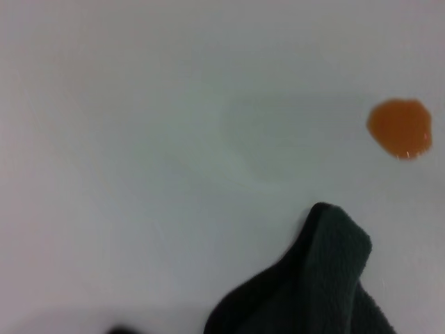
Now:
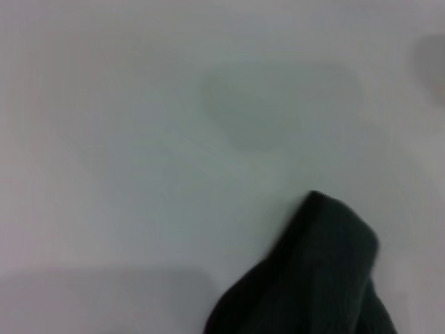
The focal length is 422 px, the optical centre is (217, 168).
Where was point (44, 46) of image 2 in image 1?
out of view
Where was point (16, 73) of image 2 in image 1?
out of view
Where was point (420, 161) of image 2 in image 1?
out of view
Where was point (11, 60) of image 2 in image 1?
out of view
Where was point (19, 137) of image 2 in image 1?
out of view
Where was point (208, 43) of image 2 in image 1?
out of view
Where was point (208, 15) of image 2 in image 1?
out of view
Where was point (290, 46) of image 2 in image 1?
out of view
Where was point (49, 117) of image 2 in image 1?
out of view
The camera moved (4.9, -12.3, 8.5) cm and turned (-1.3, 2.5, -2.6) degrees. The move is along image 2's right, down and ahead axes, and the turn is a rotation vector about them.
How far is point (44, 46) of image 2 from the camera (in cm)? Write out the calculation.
Match in image 1: out of view, so can't triangulate
Depth ~ 25.3 cm
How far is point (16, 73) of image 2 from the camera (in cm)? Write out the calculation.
Match in image 1: out of view, so can't triangulate
Depth ~ 24.2 cm
